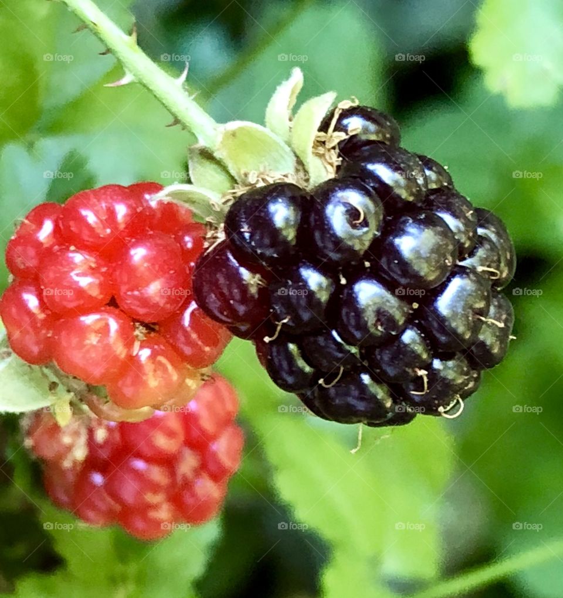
farther from camera: the blackberry at (365, 282) than pixel (12, 14)? Return a boolean.

false

What's the as-the-crow-flies distance from pixel (433, 267) to the unripe red blackberry at (143, 462)? Report lengths in cm.

about 3 cm

From the camera, how far is pixel (32, 10)? Report lengths in cm.

about 8 cm

